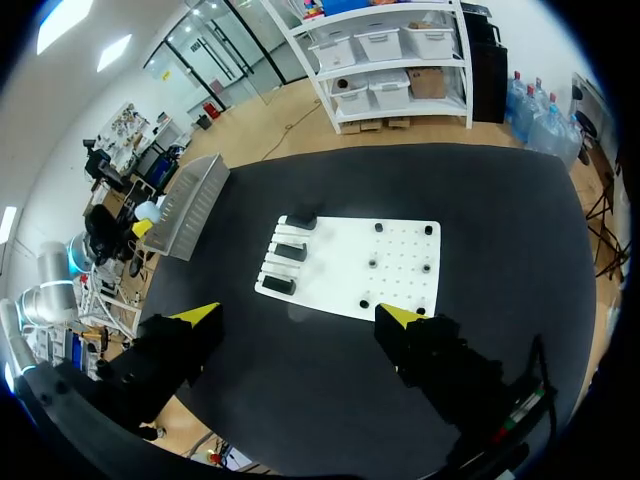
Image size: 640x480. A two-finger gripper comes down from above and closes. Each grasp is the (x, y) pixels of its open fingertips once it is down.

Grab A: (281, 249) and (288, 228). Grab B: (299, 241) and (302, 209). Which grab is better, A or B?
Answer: B

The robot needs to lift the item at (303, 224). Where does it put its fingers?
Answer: [[295, 209], [313, 241]]

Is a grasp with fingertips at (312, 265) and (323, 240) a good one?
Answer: No

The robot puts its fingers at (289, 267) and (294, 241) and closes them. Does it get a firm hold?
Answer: Yes

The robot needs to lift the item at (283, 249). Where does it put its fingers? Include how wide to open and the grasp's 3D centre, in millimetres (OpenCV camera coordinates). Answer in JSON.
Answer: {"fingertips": [[291, 266], [297, 244]], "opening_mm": 41, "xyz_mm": [-21, 37, 360]}

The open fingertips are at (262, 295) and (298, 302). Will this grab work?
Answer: No

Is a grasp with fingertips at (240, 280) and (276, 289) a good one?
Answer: No

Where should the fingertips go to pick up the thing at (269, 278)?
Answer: [[278, 299], [285, 275]]

